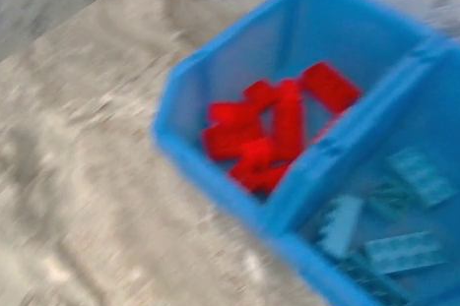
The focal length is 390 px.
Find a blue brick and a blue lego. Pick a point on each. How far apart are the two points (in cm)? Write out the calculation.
Blue brick: at (432, 187), depth ≈ 37.5 cm
Blue lego: at (338, 223), depth ≈ 35.0 cm
Gap across the image ≈ 10.9 cm
Depth gap = 37.5 − 35.0 = 2.5 cm
Straight-line distance = √(gap across the image² + depth gap²) = √(10.9² + 2.5²) = 11.2 cm
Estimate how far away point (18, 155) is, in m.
0.449
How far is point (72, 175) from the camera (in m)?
0.432
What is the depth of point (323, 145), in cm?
29.9
